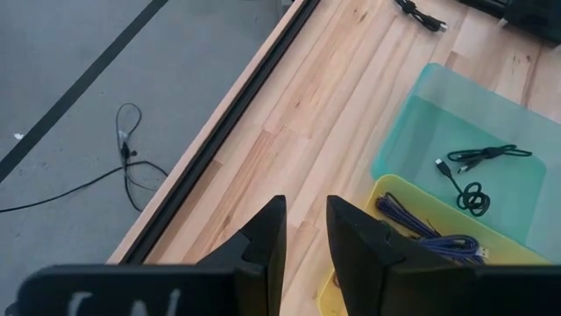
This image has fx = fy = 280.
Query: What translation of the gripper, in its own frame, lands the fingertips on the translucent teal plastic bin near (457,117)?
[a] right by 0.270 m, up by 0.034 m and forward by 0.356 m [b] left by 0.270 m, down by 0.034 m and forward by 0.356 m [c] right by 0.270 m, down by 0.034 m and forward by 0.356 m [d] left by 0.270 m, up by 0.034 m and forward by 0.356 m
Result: c
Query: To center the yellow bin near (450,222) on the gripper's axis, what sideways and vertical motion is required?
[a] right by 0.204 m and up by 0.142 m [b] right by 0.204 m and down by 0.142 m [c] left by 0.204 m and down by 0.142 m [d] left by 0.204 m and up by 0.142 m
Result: b
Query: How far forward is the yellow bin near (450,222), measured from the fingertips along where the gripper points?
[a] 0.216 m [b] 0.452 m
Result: a
